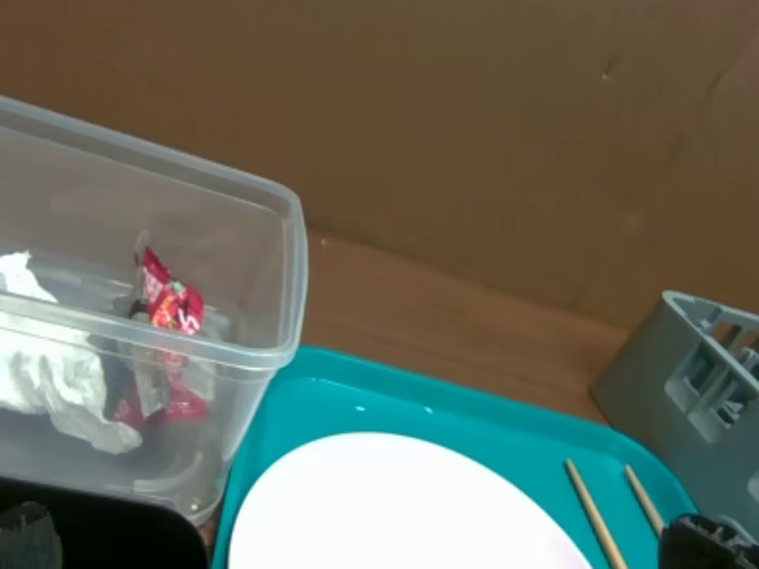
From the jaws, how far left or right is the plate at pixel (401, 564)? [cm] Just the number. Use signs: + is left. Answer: -1.9
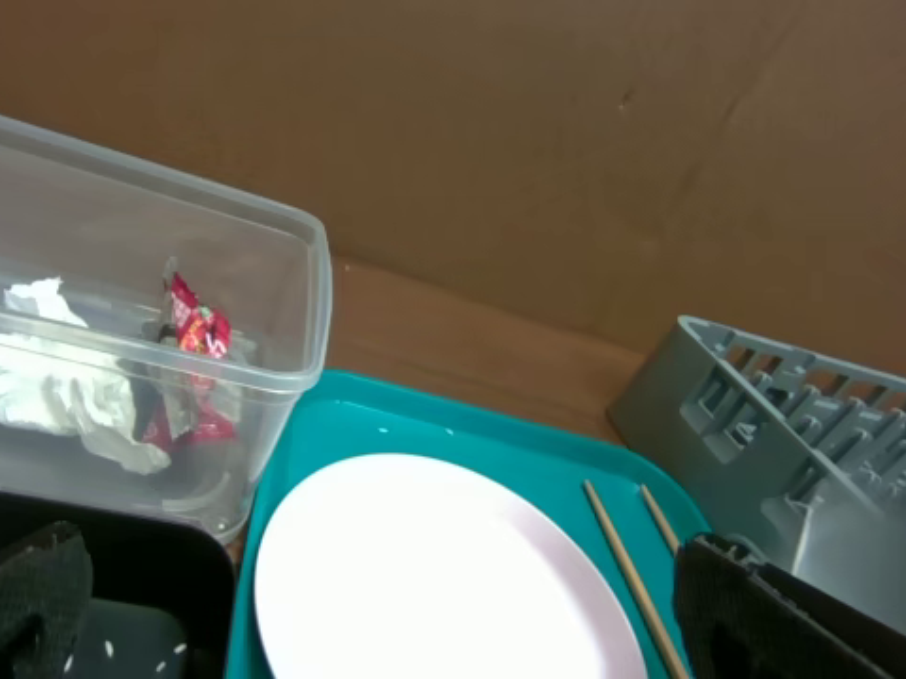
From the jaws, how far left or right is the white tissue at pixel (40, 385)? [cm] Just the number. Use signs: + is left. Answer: 15.7
